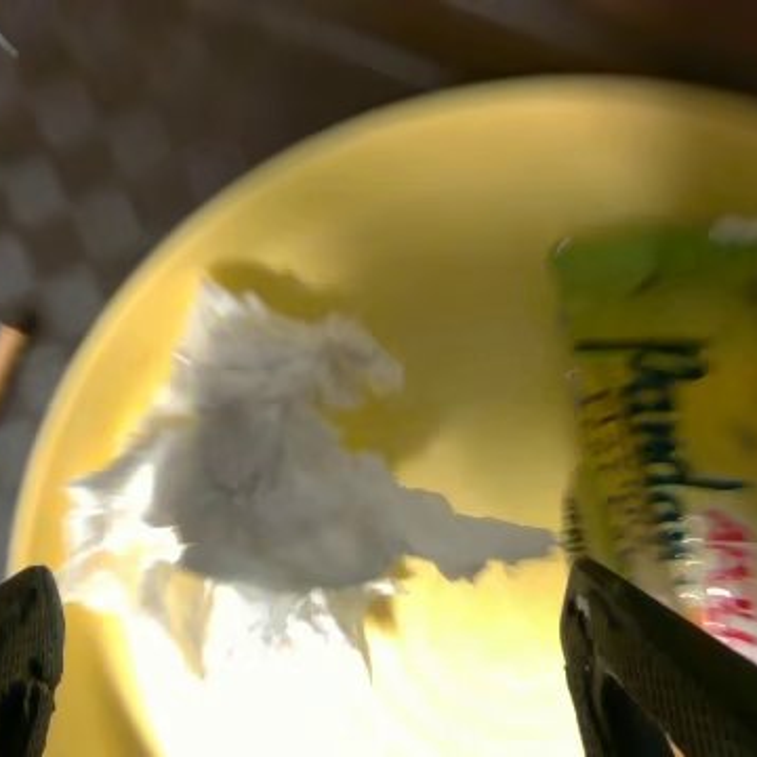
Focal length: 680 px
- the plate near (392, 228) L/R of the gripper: right
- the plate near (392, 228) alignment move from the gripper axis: 0.017 meters right; 0.044 meters up
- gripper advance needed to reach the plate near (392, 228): 0.051 meters
